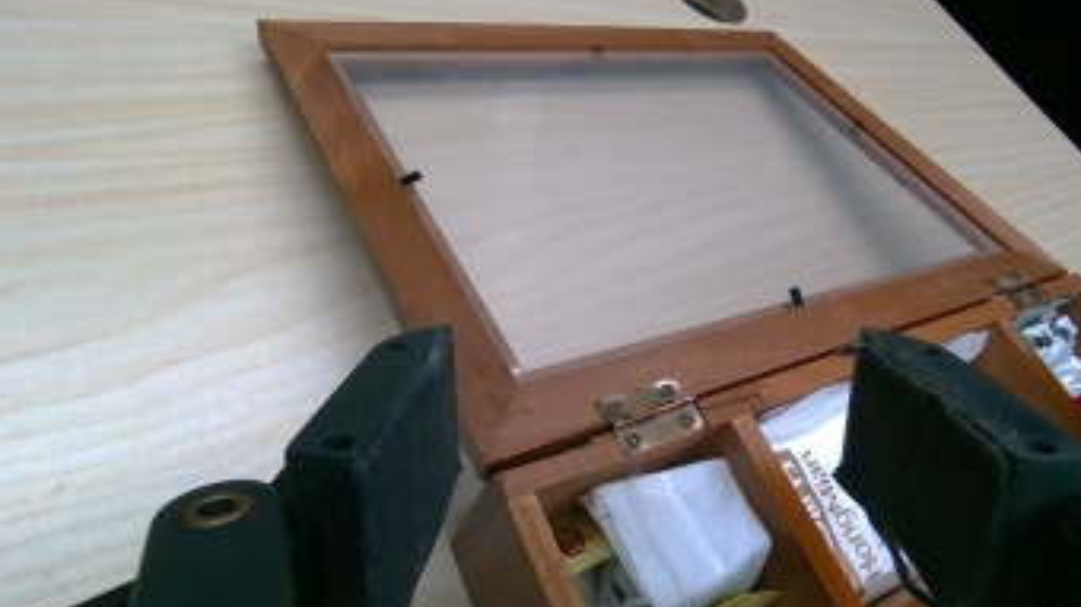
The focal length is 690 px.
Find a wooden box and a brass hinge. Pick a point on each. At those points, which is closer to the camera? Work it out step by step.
Wooden box: at (637, 201), depth ~ 28.2 cm
Brass hinge: at (650, 414), depth ~ 16.6 cm
Compare the depths: 16.6 < 28.2
Closer to the camera: brass hinge
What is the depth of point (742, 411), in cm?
17.6
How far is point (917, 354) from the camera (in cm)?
9.1
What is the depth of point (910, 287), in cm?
23.7
